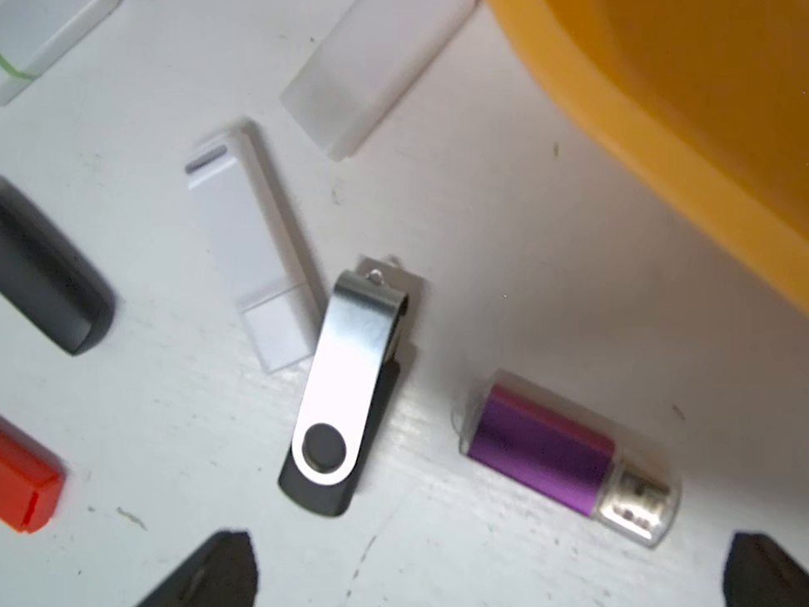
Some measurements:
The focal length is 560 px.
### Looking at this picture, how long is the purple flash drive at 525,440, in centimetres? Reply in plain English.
The real-world length of the purple flash drive at 525,440 comes to approximately 5.1 cm.

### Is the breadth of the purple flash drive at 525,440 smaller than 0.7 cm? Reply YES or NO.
NO

